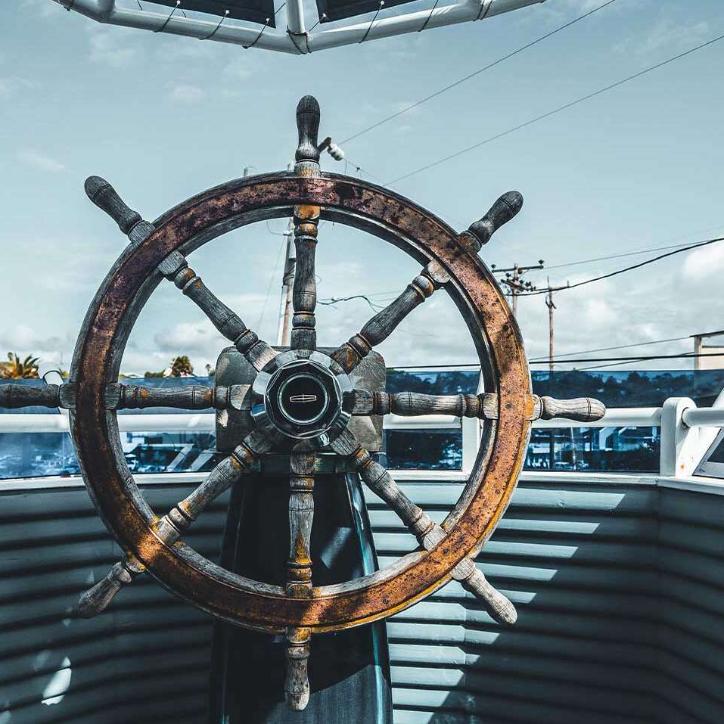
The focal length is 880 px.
How wide does the ship's steering wheel located at (302, 400) measure, in meters? 1.00
Let's figure out how wide the rusty metal ring on wheel located at (191, 563) is. Give it in meters. 0.76
For the center cap with logo located at (303, 396), is its width over 0.09 meters? Yes.
Can you tell how far the binnacle base located at (336, 660) is from the camera, in meters? 1.56
